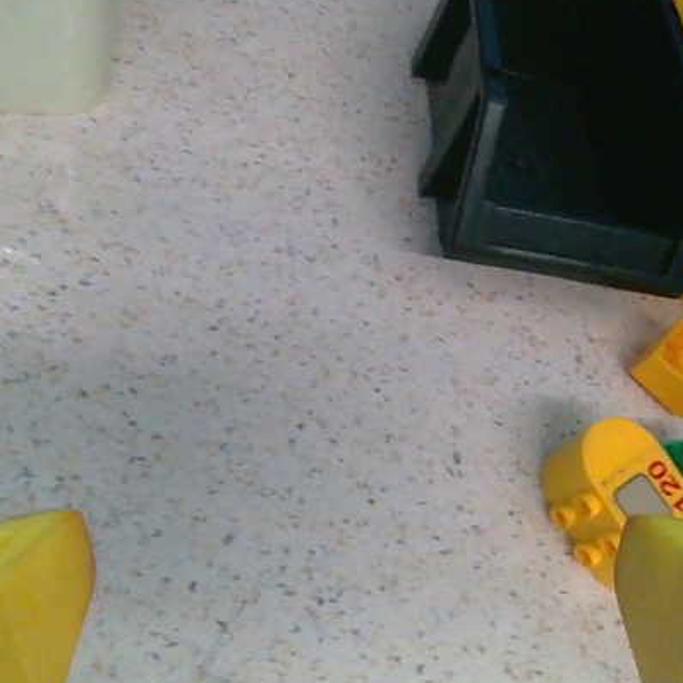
(1) If I poke the yellow lego at [608, 476] on its right side, will it slide toward the centre of the photo?
Solution: yes
(2) From the wrist camera's view, which side of the yellow lego at [608, 476] faces toward the gripper: left or right?
Solution: left
